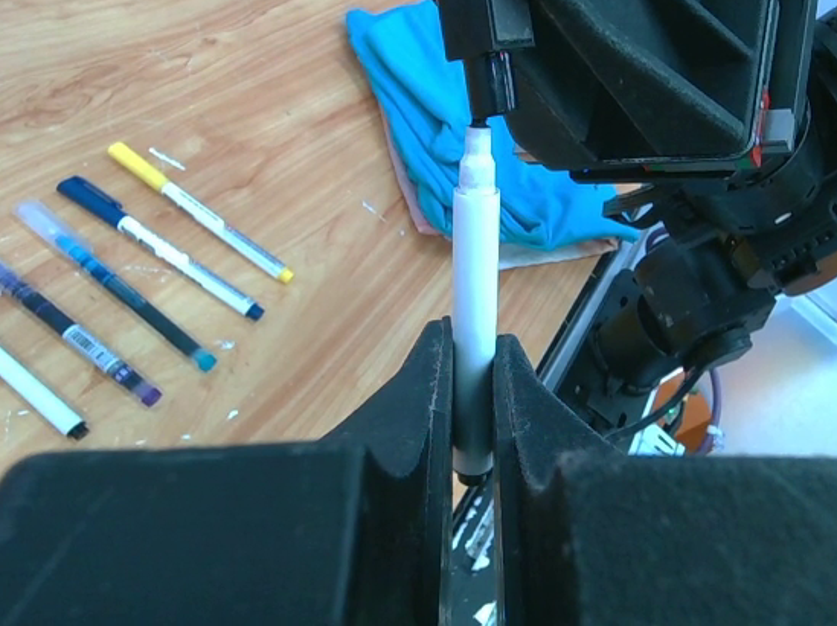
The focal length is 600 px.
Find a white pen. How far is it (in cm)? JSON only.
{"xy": [84, 194], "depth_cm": 35.1}
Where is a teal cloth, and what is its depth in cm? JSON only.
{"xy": [549, 210], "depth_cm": 50.5}
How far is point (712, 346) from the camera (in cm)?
37.3
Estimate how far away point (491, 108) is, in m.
0.105
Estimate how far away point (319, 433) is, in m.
0.349
